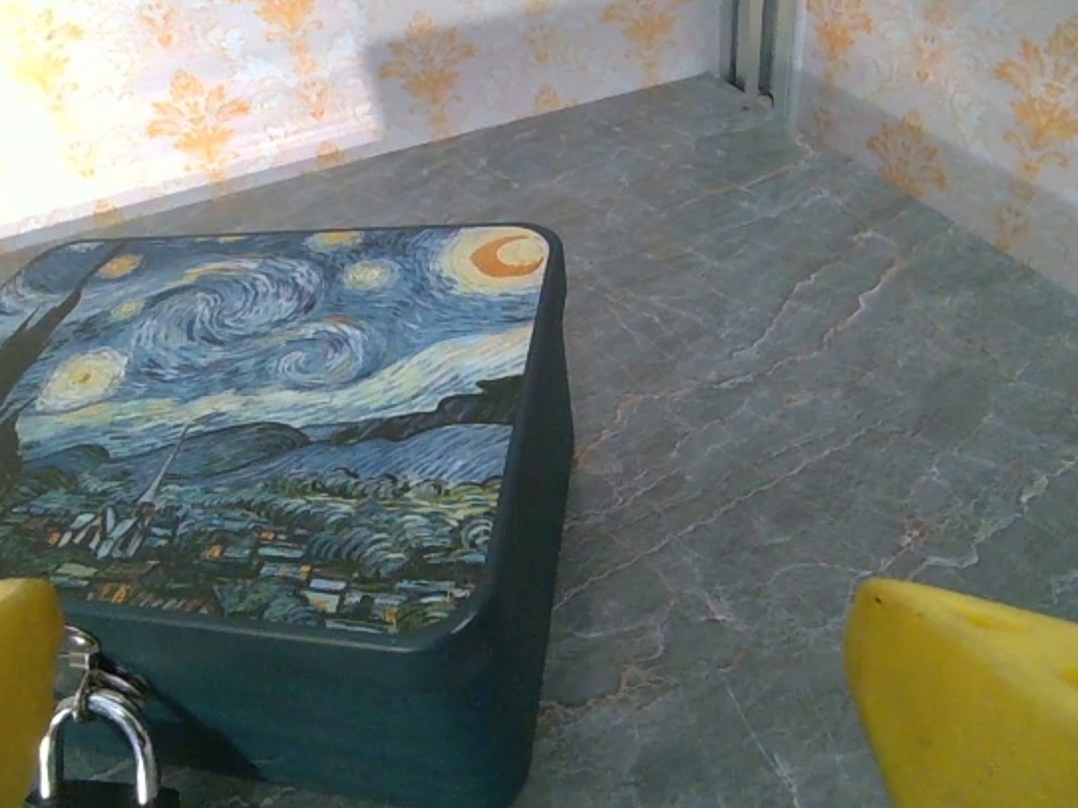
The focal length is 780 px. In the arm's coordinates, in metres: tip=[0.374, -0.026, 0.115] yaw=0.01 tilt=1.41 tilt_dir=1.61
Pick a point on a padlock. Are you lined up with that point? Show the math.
Padlock: pixel (114, 701)
Spot straight below the gripper: below the picture
Gap right in the picture ≈ -0.076 m
Gap up in the picture ≈ 0.025 m
Picture right, in the arm's axes = (cos(yaw), sin(yaw)) = (cos(0.01), sin(0.01)) = (1.000, 0.010)
Picture up, in the arm's axes = (-sin(yaw), cos(yaw)) = (-0.010, 1.000)
Move = gap right · picture right + gap up · picture up = -0.076 · (1.000, 0.010) + 0.025 · (-0.010, 1.000) = (-0.076, 0.024) m
New position = tip + move = (0.374, -0.026) + (-0.076, 0.024) = (0.298, -0.002) m
Length of the move = √((-0.076)² + 0.024²) = 0.080 m
Lined up (within 0.02 m)? 0.080 ≥ 0.02, so no
